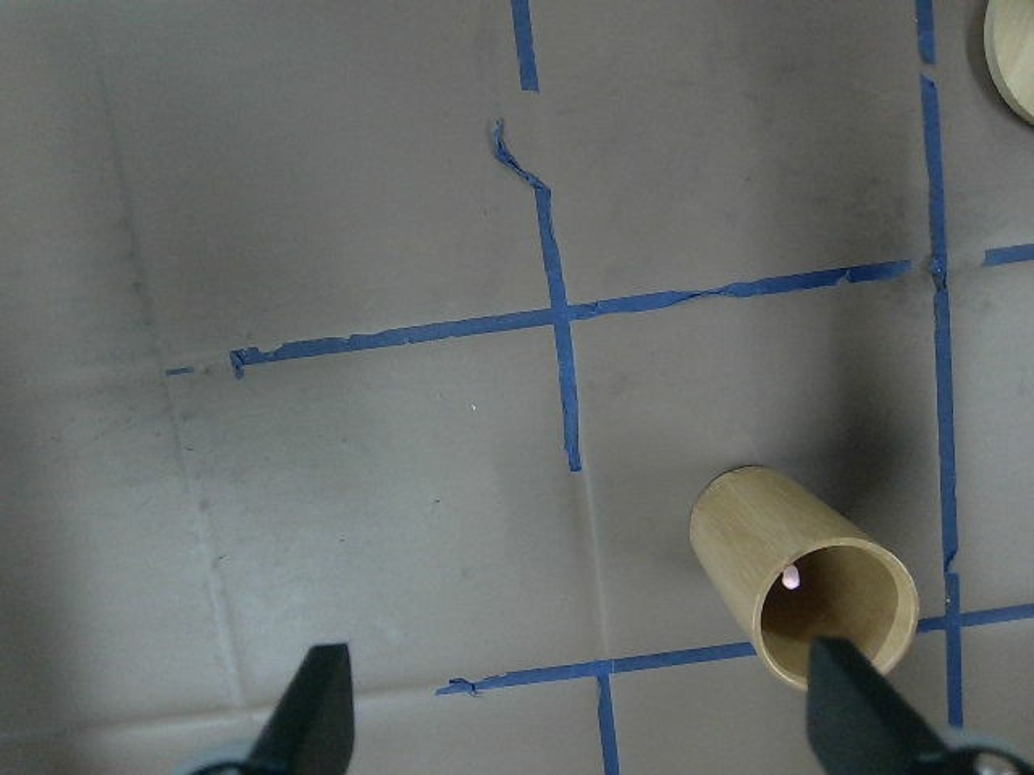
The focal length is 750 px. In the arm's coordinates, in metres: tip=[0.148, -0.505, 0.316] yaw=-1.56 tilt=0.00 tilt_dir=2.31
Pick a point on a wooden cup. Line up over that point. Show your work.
Wooden cup: pixel (755, 523)
Spot straight below the gripper: (542, 431)
Error right in the image ≈ 0.114 m
Error up in the image ≈ -0.040 m
Image right, in the arm's axes = (cos(yaw), sin(yaw)) = (cos(-1.56), sin(-1.56)) = (0.011, -1.000)
Image up, in the arm's axes = (-sin(yaw), cos(yaw)) = (1.000, 0.011)
Move = error right · image right + error up · image up = 0.114 · (0.011, -1.000) + (-0.040) · (1.000, 0.011) = (-0.039, -0.114) m
Goal = tip + move = (0.148, -0.505) + (-0.039, -0.114) = (0.109, -0.619) m
Distance to move = √((-0.039)² + (-0.114)²) = 0.120 m
Already lined up (within 0.02 m)? 0.120 ≥ 0.02, so no
